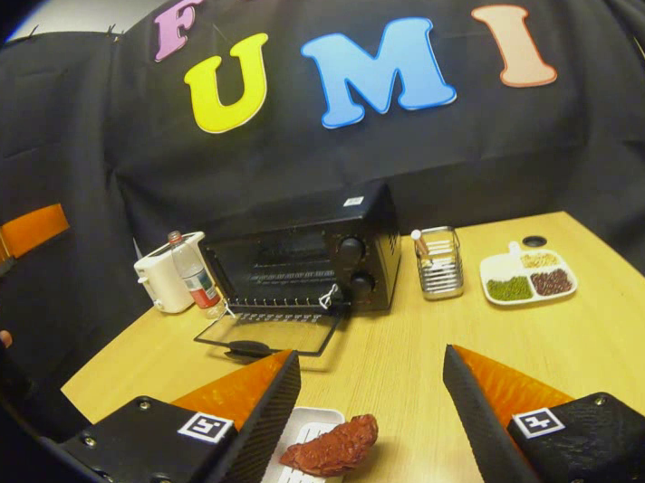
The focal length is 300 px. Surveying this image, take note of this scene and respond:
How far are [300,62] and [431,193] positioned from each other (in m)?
0.521

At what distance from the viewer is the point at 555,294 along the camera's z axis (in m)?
0.311

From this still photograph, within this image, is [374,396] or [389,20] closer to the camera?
[374,396]

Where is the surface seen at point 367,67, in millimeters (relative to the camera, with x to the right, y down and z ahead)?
(91, -478, 582)

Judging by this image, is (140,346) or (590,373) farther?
(140,346)

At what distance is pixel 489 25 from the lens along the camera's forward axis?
0.424 meters

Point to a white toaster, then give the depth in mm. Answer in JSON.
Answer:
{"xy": [159, 280], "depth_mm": 640}

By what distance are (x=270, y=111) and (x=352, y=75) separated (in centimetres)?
24.7

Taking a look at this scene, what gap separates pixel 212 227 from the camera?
911 millimetres

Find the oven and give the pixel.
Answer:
(311, 259)

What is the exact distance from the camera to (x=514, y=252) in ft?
1.488

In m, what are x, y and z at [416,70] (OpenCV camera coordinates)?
(0.202, -0.458, 0.545)

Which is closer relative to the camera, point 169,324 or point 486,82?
point 486,82

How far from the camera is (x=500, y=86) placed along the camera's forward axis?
0.489m

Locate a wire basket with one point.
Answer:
(439, 262)

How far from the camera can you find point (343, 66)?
1.967ft

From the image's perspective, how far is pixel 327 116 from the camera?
669 mm

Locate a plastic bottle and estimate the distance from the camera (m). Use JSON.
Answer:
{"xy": [197, 280], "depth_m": 0.584}

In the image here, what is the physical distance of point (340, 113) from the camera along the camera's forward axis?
657mm

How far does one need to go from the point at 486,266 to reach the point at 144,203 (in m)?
1.083

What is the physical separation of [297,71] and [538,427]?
832 millimetres
